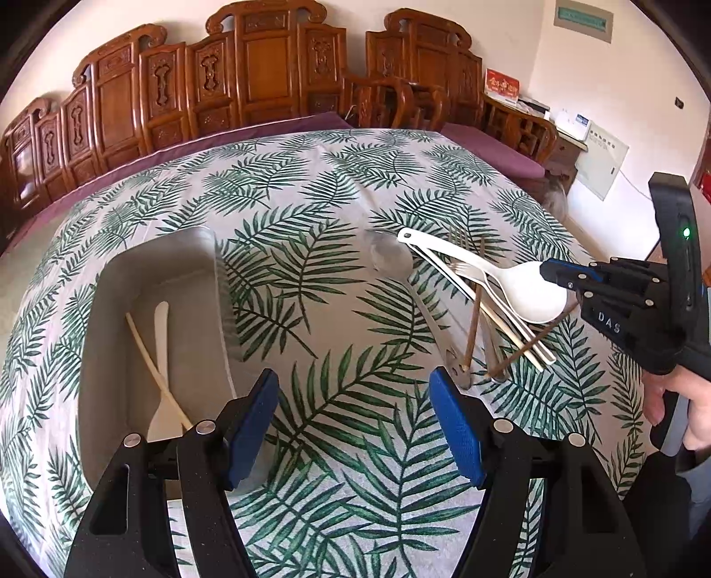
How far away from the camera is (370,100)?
29.93 inches

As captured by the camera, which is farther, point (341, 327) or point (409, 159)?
point (409, 159)

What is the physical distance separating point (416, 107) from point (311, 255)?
0.787m

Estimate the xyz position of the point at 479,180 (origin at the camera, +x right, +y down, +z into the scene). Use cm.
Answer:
(23.0, -22.6, 43.3)

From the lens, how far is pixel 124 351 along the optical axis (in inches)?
6.82

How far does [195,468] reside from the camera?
55 mm

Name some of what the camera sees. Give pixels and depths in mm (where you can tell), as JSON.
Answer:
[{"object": "table", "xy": [337, 284], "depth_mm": 245}, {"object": "cream spatula", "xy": [162, 337], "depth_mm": 187}, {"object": "tray", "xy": [102, 320]}, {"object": "pale chopstick", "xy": [155, 373], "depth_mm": 163}]

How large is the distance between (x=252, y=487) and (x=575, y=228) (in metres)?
2.000

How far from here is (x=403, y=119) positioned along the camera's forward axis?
64.4cm

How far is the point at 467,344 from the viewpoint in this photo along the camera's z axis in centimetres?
21.5

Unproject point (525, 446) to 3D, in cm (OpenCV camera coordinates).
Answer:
(5.2, 4.3, 6.3)

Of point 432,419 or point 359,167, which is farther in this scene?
point 359,167

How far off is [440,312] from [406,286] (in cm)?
3.9

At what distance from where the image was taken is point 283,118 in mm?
955

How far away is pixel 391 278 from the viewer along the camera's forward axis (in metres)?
0.254

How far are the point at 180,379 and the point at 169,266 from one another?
111 millimetres

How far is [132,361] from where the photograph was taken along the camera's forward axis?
0.173 meters

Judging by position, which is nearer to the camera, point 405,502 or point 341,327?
point 405,502
